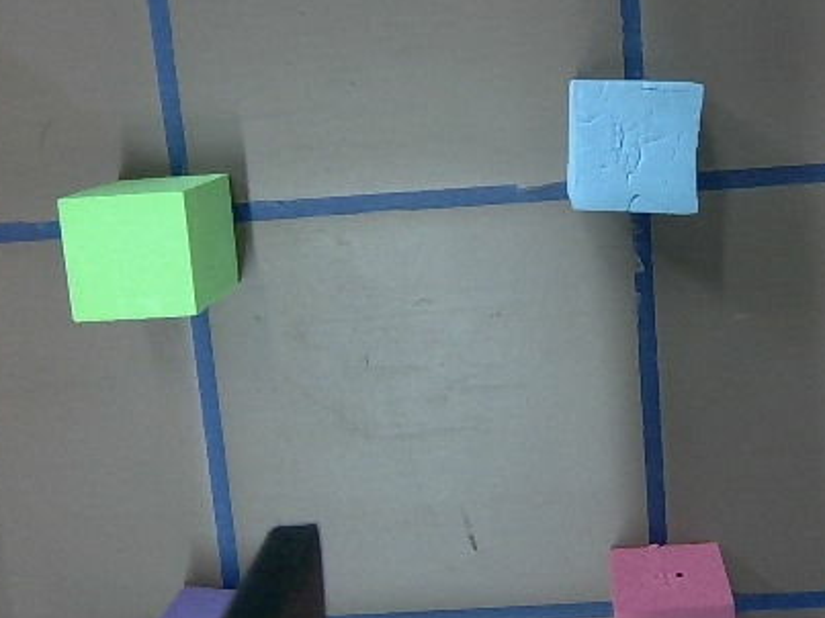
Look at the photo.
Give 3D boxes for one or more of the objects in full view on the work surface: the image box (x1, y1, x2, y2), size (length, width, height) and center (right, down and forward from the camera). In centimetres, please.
green cube: [57, 174, 237, 321], [6.4, 6.3, 6.3], [-12.3, -3.6, 48.8] cm

